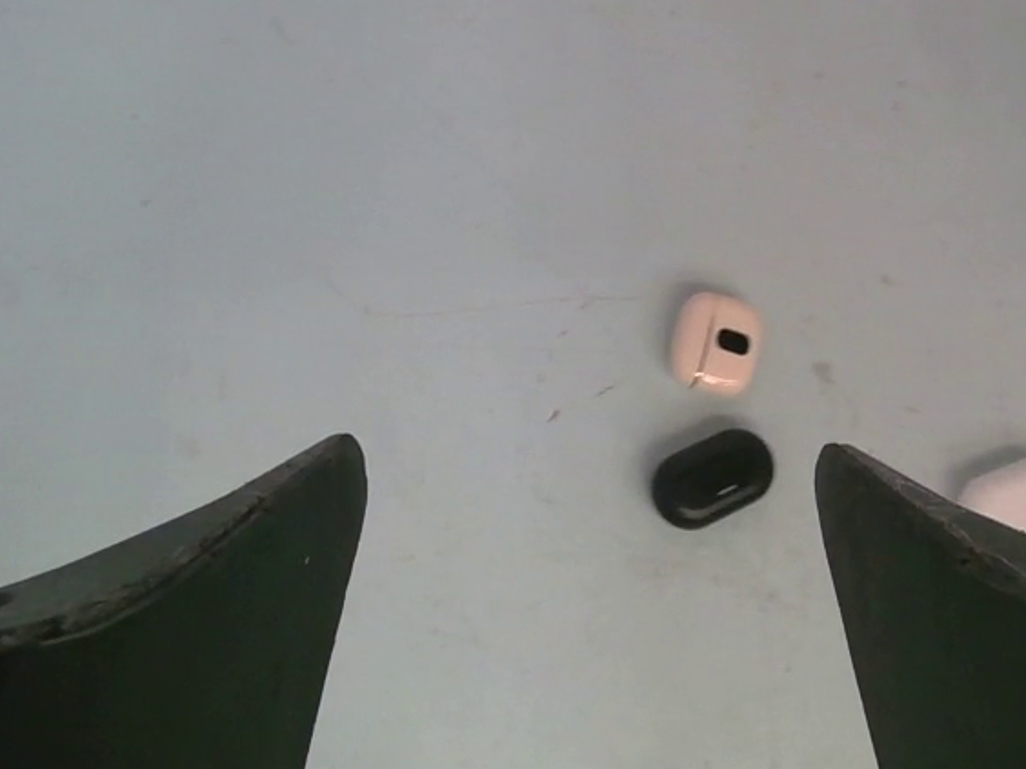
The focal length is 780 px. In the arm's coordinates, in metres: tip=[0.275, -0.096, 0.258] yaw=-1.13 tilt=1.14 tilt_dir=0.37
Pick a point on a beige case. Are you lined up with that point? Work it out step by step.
Beige case: pixel (717, 335)
Where the gripper would land if lowered vertically: (512, 530)
Error right in the image: about 0.102 m
Error up in the image: about 0.099 m
Image right, in the arm's axes = (cos(yaw), sin(yaw)) = (cos(-1.13), sin(-1.13)) = (0.427, -0.904)
Image up, in the arm's axes = (-sin(yaw), cos(yaw)) = (0.904, 0.427)
Move = error right * image right + error up * image up = 0.102 * (0.427, -0.904) + 0.099 * (0.904, 0.427) = (0.133, -0.050) m
Goal = tip + move = (0.275, -0.096) + (0.133, -0.050) = (0.408, -0.146) m
Distance to move = sqrt(0.133^2 + (-0.050)^2) = 0.142 m
Lined up (within 0.02 m)? 0.142 >= 0.02, so no
